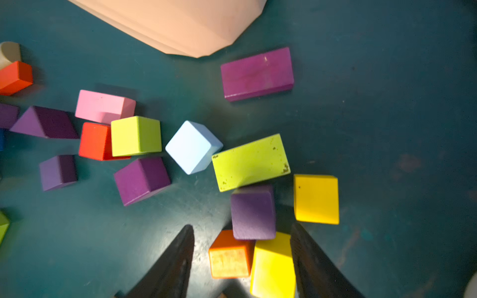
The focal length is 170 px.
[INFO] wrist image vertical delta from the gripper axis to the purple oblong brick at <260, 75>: 0.07 m up
